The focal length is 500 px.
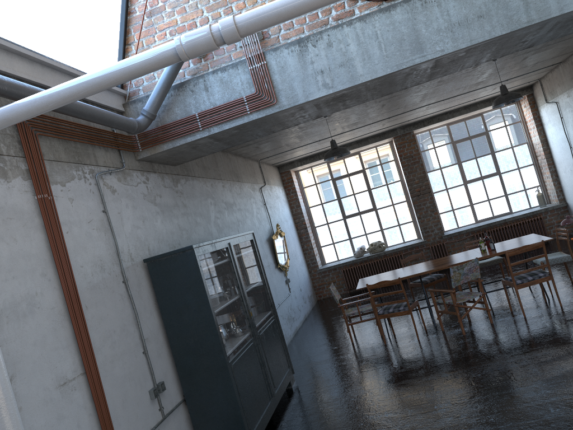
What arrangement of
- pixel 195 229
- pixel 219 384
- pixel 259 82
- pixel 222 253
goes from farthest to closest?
pixel 195 229 → pixel 222 253 → pixel 259 82 → pixel 219 384

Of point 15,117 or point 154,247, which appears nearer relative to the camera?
point 15,117

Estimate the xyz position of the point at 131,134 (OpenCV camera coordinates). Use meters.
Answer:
(-1.78, -0.92, 5.70)

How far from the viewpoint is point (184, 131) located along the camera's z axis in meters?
5.58

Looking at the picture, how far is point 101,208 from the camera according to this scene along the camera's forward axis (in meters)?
4.73

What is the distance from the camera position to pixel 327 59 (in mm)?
5236

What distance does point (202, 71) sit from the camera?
5.62m

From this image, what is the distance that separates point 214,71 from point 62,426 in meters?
3.74

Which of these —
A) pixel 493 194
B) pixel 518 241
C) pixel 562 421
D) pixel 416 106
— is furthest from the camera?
pixel 493 194

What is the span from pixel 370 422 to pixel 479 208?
9.83 m

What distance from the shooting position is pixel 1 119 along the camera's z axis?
2.38 m

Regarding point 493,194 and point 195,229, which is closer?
point 195,229

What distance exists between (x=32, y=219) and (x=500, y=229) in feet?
37.8

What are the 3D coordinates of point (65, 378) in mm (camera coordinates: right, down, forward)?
(-1621, 1195, 3635)

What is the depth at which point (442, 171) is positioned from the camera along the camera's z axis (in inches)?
542

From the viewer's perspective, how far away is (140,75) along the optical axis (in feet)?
7.47

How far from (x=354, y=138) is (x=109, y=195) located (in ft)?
28.3

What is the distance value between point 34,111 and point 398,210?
41.0ft

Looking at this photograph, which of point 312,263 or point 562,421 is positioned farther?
point 312,263

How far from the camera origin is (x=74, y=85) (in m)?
2.29

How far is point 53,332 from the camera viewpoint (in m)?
3.65

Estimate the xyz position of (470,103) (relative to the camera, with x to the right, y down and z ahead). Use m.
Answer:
(4.67, -2.82, 12.61)

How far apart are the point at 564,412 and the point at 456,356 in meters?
2.09
